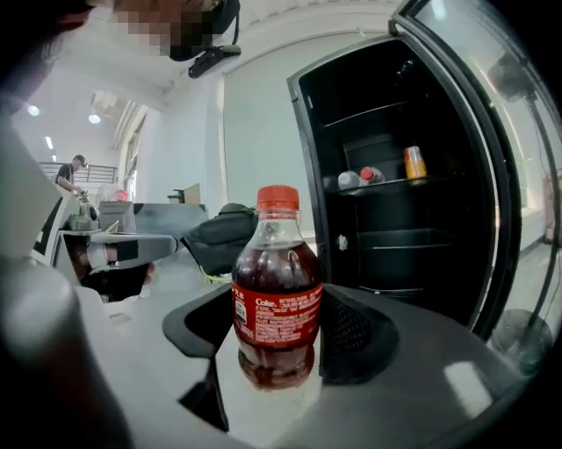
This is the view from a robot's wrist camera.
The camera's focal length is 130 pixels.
Which of pixel (308, 163) and pixel (275, 306) is at the greater distance from the camera?
Answer: Pixel (308, 163)
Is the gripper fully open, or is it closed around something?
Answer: The gripper is closed around an object.
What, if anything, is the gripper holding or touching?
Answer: The gripper is holding a bottle of dark cola with a red label.
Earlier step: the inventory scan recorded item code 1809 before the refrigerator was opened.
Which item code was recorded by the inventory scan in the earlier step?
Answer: Item code 1809.
Estimate how far from the lens pixel (317, 148) is. (in millimetres)
Answer: 282 mm
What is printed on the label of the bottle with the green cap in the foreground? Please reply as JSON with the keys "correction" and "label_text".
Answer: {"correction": "The cap of the foreground bottle is red, not green.", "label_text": "Coke"}
Distance of the soda bottle at (277, 289) from the lens, in millimetres?
Answer: 60 mm
